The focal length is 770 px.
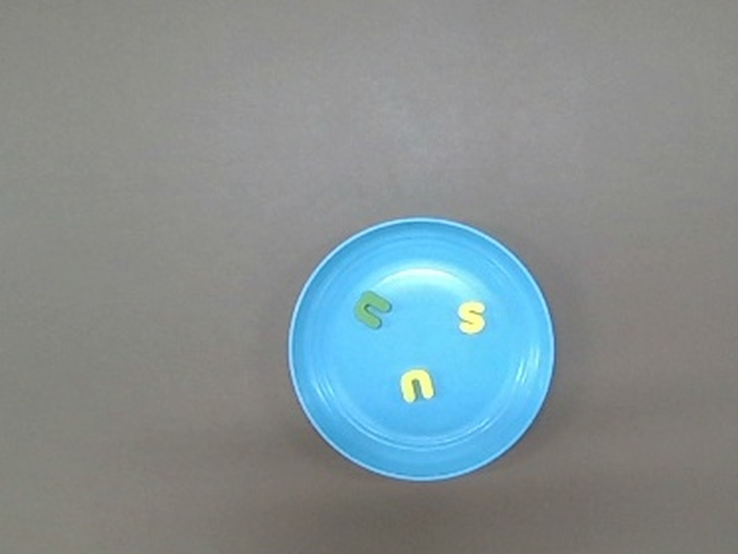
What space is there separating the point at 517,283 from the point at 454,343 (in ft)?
0.218

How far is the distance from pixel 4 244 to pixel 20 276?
2.7 cm

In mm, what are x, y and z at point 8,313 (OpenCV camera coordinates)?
(-281, 29, 618)

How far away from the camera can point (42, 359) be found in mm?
617

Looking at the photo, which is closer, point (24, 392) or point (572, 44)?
point (572, 44)

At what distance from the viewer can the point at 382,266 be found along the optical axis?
58.4 centimetres

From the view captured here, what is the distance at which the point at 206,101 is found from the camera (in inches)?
23.56

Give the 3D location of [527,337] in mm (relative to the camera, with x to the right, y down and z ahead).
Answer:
(120, 46, 572)

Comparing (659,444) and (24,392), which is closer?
(659,444)

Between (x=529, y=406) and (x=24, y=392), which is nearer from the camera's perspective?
(x=529, y=406)

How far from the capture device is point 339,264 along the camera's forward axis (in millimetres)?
579

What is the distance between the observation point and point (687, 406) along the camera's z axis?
57.9 centimetres

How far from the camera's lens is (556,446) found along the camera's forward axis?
58.8 centimetres

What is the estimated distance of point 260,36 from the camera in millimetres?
593

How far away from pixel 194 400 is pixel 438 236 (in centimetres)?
23.0

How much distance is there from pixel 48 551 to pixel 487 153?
0.470 metres

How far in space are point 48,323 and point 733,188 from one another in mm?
541

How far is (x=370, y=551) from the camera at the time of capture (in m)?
0.603

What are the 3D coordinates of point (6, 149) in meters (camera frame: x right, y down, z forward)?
(-0.278, -0.098, 0.612)

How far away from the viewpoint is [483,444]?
0.573 m

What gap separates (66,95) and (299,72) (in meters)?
0.181
